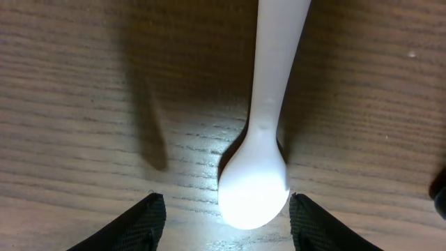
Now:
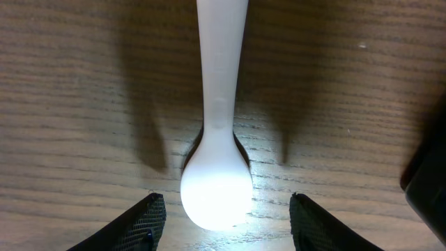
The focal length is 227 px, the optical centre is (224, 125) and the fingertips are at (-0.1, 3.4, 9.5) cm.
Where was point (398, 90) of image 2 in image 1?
[441, 100]
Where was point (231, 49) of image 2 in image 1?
[285, 50]
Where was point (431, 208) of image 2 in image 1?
out of view
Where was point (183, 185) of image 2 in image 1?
[221, 184]
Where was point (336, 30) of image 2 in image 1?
[388, 37]
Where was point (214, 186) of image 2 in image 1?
[254, 186]
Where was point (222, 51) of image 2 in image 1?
[277, 52]
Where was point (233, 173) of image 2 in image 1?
[272, 175]
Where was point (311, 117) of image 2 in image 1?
[351, 122]
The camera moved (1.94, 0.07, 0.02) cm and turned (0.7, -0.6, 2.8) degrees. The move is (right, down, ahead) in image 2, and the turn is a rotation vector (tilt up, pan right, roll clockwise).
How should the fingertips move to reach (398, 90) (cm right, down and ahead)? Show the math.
Same point in image 1: (441, 100)
Lens distortion: small
With the camera's turn undone = (441, 100) rotated by (-0.7, 0.6, -2.8) degrees = (444, 92)
Parallax in x = 444 − 398 = 46 px
Pixels from centre = 444 − 224 = 220 px
Depth = (focal length × move right − pixels from centre × move ahead) / parallax = (227 × 1.94 − 220 × 0.02) / 46 = (440.38 − 4.4) / 46 = 435.98 / 46 = 9.5 cm
Right of the camera = (x − centre x) × depth / focal length = (398 − 224) × 9.5 / 227 = 7.3 cm
Down from the camera = (y − centre y) × depth / focal length = (90 − 125) × 9.5 / 227 = -1.5 cm
From the fingertips = (right, down, depth) − fingertips = (7.3, -1.5, 9.5) − (-0.1, 3.4, 9.5) = (7.4, -4.9, 0.0) cm
Between the fingers? no
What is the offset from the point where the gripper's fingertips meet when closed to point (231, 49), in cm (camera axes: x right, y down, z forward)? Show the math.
Same point in image 1: (285, 50)
Lens distortion: small
With the camera's turn undone = (285, 50) rotated by (-0.7, 0.6, -2.8) degrees = (284, 50)
Parallax in x = 284 − 231 = 53 px
Pixels from centre = 284 − 224 = 60 px
Depth = (focal length × move right − pixels from centre × move ahead) / parallax = (227 × 1.94 − 60 × 0.02) / 53 = (440.38 − 1.2) / 53 = 439.18 / 53 = 8.3 cm
Right of the camera = (x − centre x) × depth / focal length = (231 − 224) × 8.3 / 227 = 0.3 cm
Down from the camera = (y − centre y) × depth / focal length = (49 − 125) × 8.3 / 227 = -2.8 cm
From the fingertips = (right, down, depth) − fingertips = (0.3, -2.8, 8.3) − (-0.1, 3.4, 9.5) = (0.4, -6.2, -1.2) cm
Between the fingers? no
